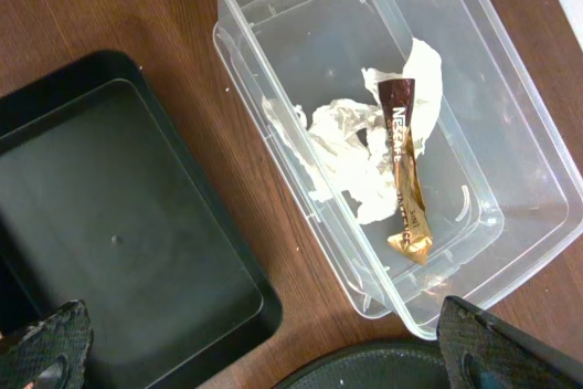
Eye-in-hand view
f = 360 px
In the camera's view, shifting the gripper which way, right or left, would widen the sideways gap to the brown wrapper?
left

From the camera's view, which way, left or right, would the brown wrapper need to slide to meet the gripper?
left

